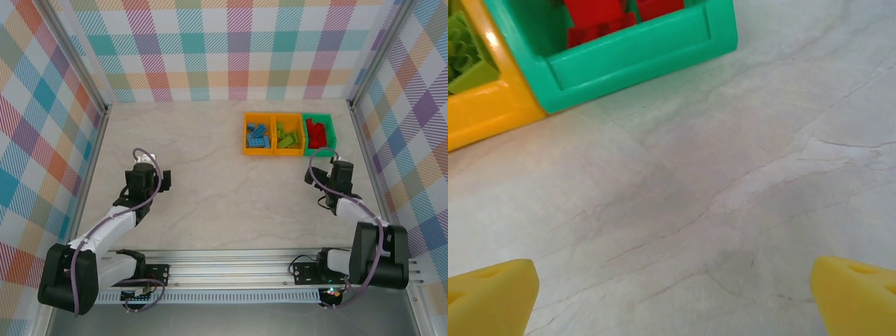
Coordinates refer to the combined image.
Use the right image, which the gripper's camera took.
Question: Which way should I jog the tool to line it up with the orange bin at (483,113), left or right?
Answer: left

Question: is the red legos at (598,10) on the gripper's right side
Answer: no

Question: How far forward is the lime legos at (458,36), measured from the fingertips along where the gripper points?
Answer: 15.0 cm

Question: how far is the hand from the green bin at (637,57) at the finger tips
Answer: 11.7 cm

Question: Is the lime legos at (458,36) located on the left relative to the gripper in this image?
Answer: yes

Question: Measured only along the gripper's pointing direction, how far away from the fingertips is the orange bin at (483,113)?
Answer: 9.3 cm

